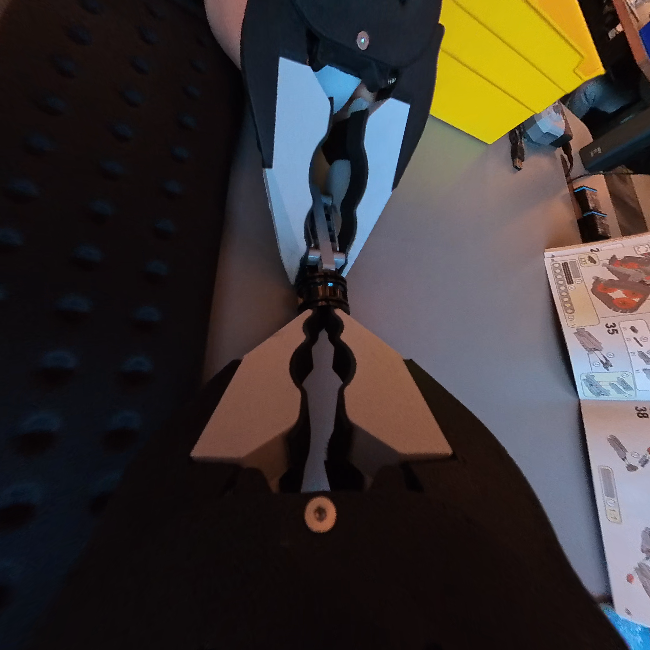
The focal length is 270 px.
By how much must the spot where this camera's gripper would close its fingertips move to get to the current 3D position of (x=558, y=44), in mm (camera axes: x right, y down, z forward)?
(196, -220, 74)

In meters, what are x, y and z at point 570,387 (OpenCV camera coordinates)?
(0.267, 0.068, 0.296)

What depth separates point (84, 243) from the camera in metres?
0.110

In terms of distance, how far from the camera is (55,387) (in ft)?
0.316

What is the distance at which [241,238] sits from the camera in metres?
0.164

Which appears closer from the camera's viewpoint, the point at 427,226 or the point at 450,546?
the point at 450,546

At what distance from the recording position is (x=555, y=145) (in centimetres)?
44.3

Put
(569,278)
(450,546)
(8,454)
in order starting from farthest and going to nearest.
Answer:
1. (569,278)
2. (8,454)
3. (450,546)

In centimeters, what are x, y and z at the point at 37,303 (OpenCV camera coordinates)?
(-10.5, -0.8, 9.9)

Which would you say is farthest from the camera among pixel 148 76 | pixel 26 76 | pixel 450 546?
pixel 148 76

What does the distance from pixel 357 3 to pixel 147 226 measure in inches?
4.97

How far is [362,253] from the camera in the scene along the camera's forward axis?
0.205 metres

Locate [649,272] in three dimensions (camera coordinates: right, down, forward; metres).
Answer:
(0.338, -0.055, 0.284)

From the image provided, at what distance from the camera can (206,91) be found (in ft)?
0.503

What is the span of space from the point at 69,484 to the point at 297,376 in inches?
3.34

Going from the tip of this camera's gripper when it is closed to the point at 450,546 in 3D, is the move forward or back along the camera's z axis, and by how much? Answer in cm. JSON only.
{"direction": "back", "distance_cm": 10.7}

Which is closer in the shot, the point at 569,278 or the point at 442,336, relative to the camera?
the point at 442,336

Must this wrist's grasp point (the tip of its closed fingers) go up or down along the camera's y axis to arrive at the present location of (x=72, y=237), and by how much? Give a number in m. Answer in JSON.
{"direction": "up", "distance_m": 0.022}

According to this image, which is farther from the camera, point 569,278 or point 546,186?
point 546,186

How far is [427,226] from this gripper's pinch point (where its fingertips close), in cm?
15.5

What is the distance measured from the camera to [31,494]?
0.088 m

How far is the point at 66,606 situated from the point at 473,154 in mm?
425

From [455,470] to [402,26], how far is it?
172 millimetres

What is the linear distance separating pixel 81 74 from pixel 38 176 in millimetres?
57

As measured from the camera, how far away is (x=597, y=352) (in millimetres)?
277

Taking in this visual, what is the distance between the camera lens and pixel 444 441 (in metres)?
0.067

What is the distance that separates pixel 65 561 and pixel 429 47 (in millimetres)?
251
